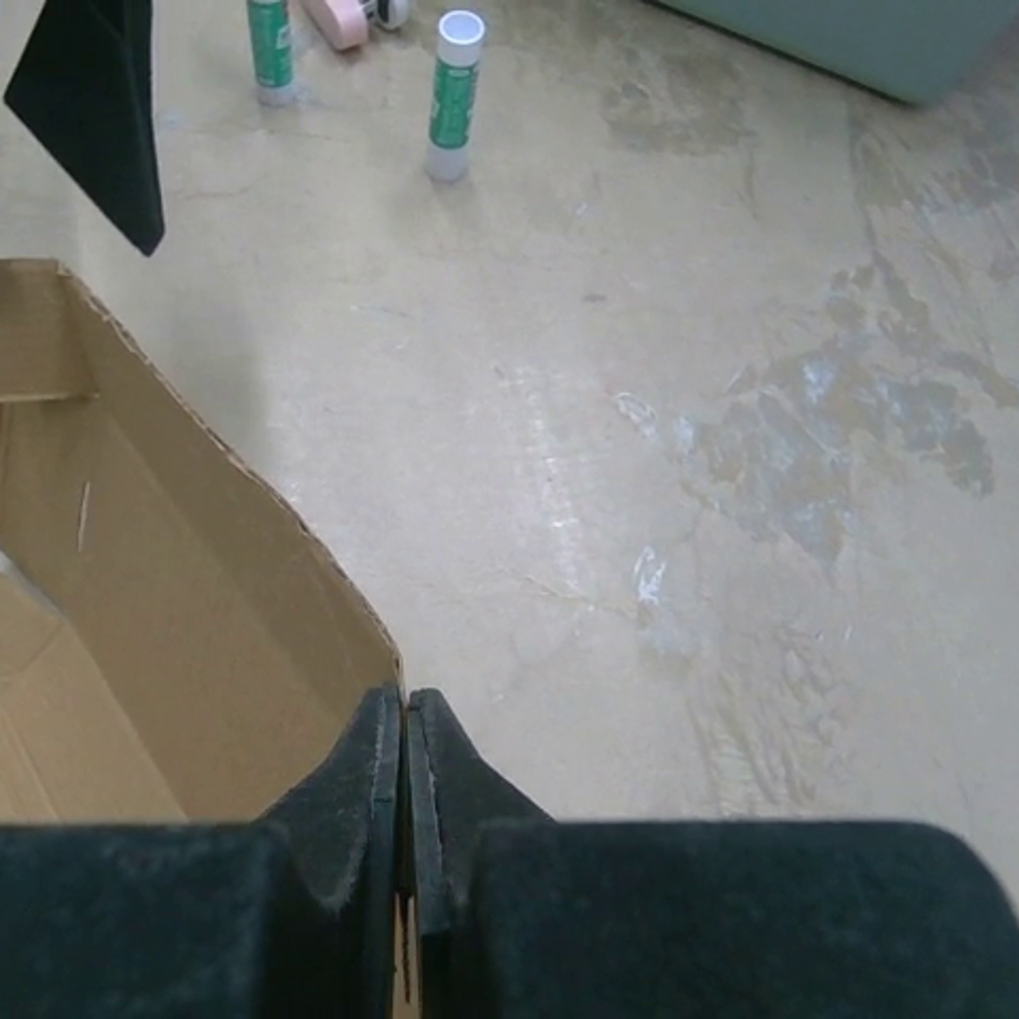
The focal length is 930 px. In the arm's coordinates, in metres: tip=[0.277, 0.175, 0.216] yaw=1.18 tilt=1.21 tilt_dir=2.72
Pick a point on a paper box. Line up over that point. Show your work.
Paper box: pixel (136, 555)
Where the gripper would land: (373, 807)
Error right in the picture ≈ -0.076 m
Error up in the picture ≈ 0.067 m
Picture right, in the arm's axes = (cos(yaw), sin(yaw)) = (cos(1.18), sin(1.18)) = (0.381, 0.925)
Picture up, in the arm's axes = (-sin(yaw), cos(yaw)) = (-0.925, 0.381)
Move = error right × picture right + error up × picture up = -0.076 × (0.381, 0.925) + 0.067 × (-0.925, 0.381) = (-0.091, -0.045) m
Goal = tip + move = (0.277, 0.175) + (-0.091, -0.045) = (0.186, 0.130) m
Length of the move = √((-0.091)² + (-0.045)²) = 0.102 m
Already lined up (within 0.02 m)? 0.102 ≥ 0.02, so no
